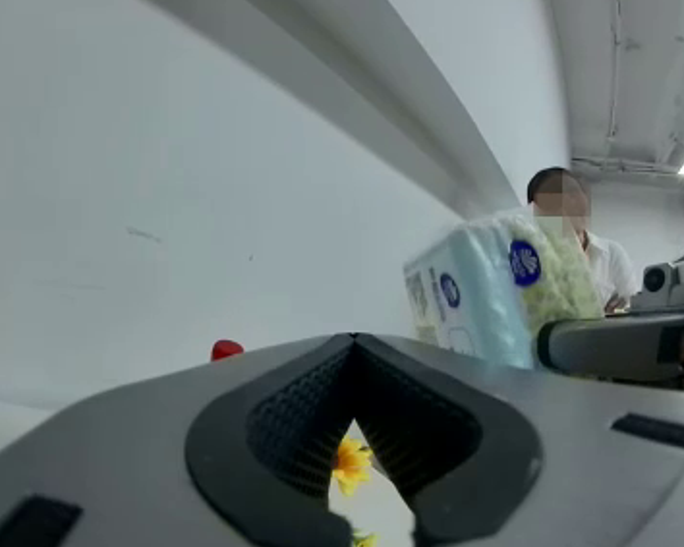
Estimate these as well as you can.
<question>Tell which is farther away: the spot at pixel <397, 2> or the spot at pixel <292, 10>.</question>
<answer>Looks like the spot at pixel <292, 10>.</answer>
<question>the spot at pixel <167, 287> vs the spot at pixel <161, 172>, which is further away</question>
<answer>The spot at pixel <167, 287> is deeper.</answer>
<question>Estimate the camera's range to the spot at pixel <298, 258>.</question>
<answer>The depth is 54.5 cm.</answer>
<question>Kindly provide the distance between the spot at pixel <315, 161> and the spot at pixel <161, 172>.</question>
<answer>Roughly 26.3 cm.</answer>
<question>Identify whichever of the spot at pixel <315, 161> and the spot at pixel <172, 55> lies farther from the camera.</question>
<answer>The spot at pixel <315, 161> is more distant.</answer>
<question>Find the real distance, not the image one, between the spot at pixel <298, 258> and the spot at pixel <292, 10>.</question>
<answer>Close to 43.7 cm.</answer>
